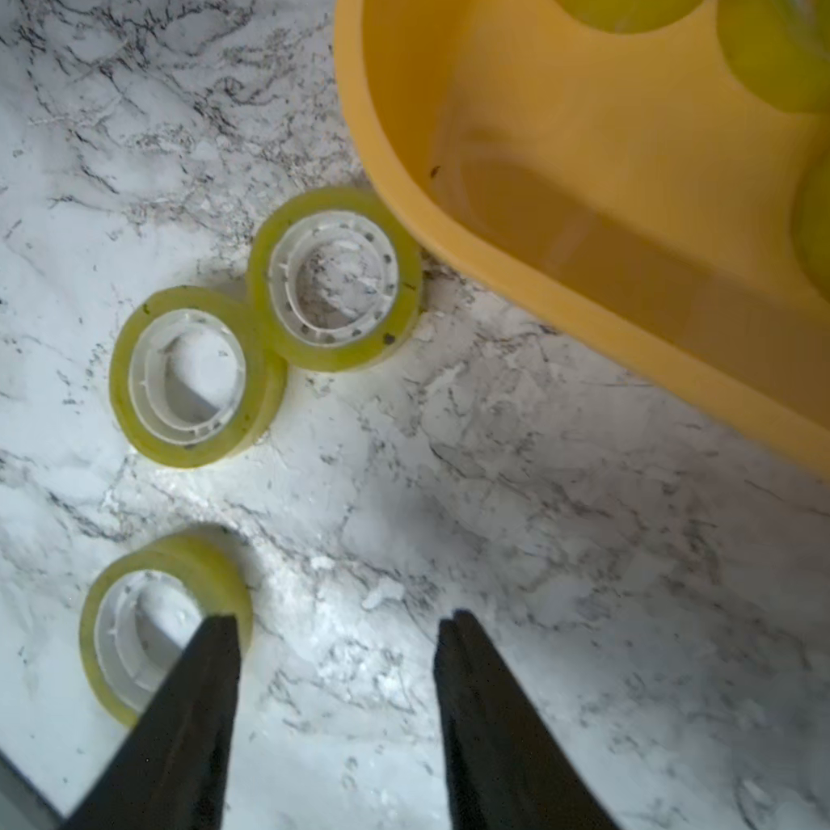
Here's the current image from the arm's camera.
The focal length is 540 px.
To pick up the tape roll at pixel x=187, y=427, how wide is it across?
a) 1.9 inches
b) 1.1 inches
a) 1.9 inches
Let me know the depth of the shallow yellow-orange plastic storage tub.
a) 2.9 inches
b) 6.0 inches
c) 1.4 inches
b) 6.0 inches
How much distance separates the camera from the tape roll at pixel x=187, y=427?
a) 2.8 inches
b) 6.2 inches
b) 6.2 inches
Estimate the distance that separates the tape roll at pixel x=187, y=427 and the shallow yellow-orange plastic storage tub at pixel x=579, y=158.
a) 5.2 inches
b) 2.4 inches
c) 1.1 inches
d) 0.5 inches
a) 5.2 inches
